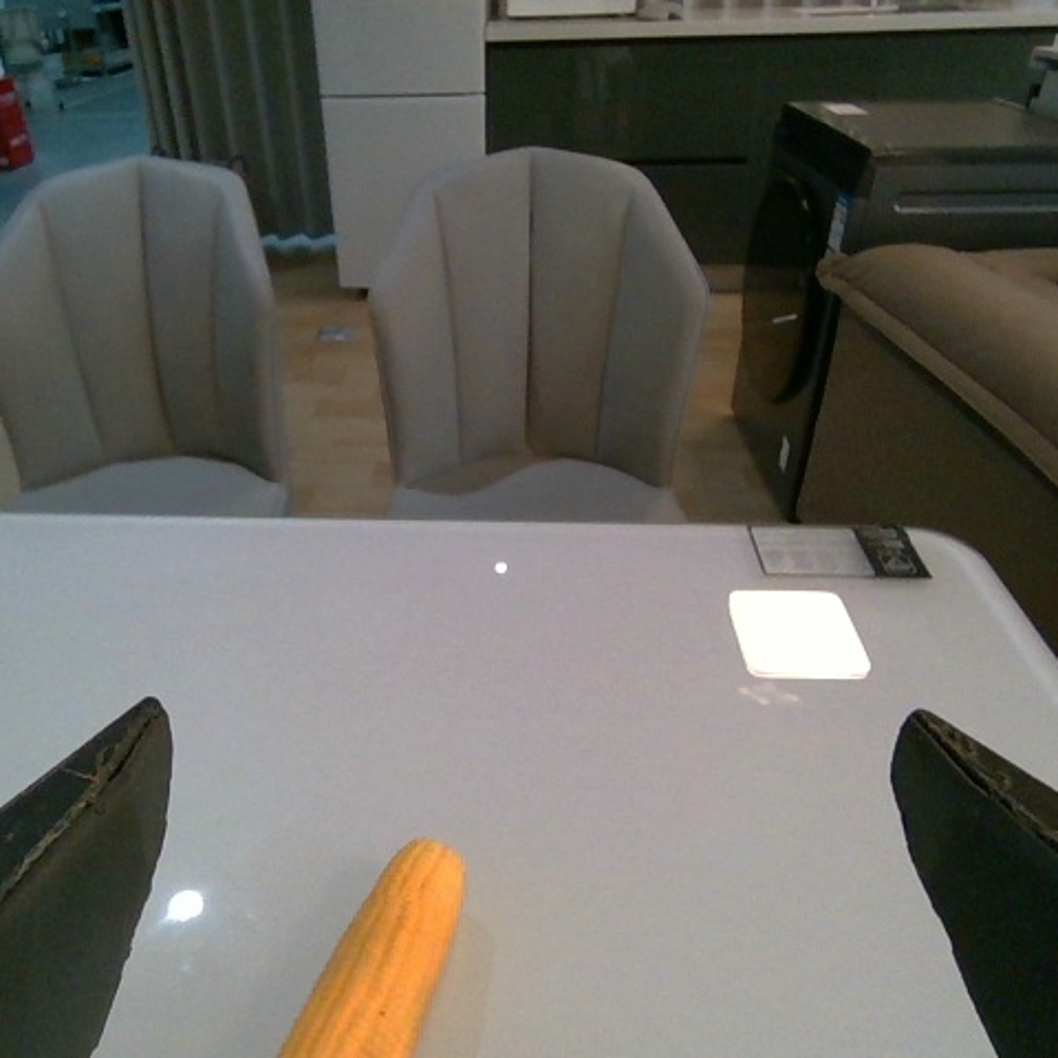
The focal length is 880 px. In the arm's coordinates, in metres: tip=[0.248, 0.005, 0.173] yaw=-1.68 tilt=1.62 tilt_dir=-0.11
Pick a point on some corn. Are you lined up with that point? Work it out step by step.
Corn: at (375, 955)
Going straight down, the gripper lands: below the picture
Gap right in the picture ≈ -0.053 m
Gap up in the picture ≈ 0.179 m
Picture right, in the arm's axes = (cos(yaw), sin(yaw)) = (cos(-1.68), sin(-1.68)) = (-0.109, -0.994)
Picture up, in the arm's axes = (-sin(yaw), cos(yaw)) = (0.994, -0.109)
Move = gap right × picture right + gap up × picture up = -0.053 × (-0.109, -0.994) + 0.179 × (0.994, -0.109) = (0.184, 0.033) m
New position = tip + move = (0.248, 0.005) + (0.184, 0.033) = (0.432, 0.038) m
Distance to move = √(0.184² + 0.033²) = 0.187 m
Lined up (within 0.02 m)? 0.187 ≥ 0.02, so no
